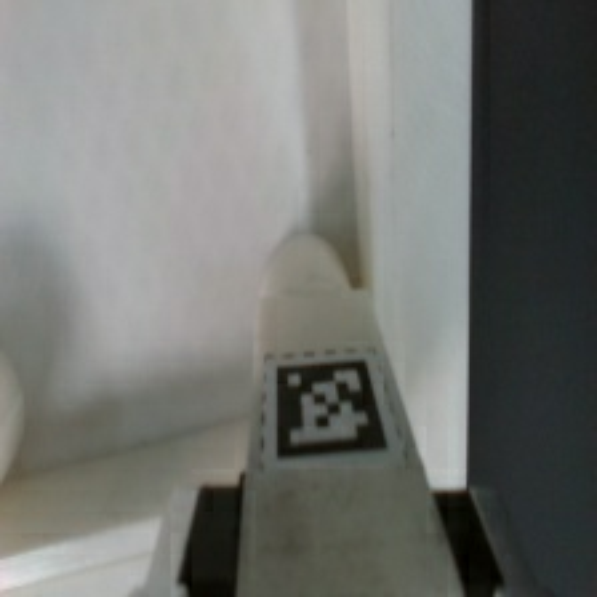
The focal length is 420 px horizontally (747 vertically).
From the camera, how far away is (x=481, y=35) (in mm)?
136

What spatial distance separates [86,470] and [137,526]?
1.20 inches

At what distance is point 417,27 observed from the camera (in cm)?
10.7

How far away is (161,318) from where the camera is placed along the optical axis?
0.143 m

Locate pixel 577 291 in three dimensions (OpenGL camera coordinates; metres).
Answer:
(0.102, 0.000, -0.157)

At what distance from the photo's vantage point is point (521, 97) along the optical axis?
0.141 metres

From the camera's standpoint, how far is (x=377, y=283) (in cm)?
12.0

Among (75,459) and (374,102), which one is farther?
(75,459)

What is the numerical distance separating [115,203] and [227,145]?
0.122ft

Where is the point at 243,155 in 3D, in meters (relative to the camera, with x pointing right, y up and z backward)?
(-0.019, 0.025, -0.135)

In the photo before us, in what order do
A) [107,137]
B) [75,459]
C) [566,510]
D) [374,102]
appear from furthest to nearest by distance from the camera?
1. [566,510]
2. [75,459]
3. [107,137]
4. [374,102]

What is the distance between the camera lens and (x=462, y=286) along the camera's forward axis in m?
0.122

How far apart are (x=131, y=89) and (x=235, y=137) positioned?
0.104 feet

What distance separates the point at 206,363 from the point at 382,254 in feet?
0.218

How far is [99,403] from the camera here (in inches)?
5.80

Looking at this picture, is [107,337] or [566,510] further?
[566,510]

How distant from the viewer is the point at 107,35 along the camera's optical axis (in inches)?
4.90

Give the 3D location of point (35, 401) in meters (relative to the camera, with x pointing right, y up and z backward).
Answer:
(-0.092, -0.021, -0.145)

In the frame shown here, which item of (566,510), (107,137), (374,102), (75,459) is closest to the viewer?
(374,102)

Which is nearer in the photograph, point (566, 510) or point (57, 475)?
point (57, 475)

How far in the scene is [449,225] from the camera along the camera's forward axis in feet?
0.386
